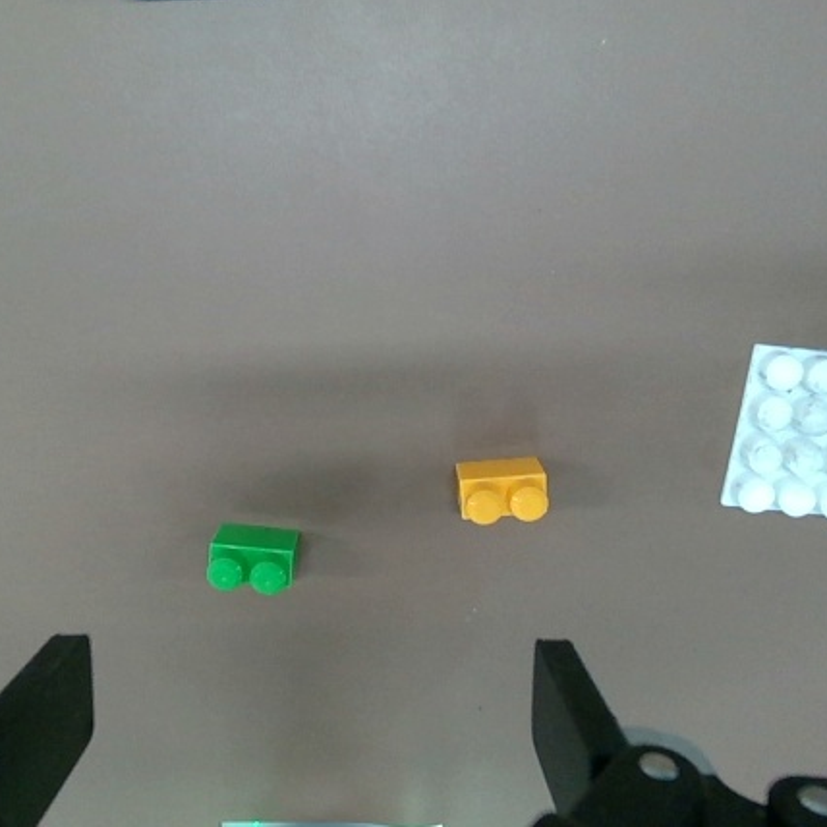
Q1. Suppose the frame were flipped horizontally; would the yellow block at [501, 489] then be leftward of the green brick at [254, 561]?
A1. yes

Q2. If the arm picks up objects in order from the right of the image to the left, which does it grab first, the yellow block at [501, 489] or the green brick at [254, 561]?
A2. the yellow block

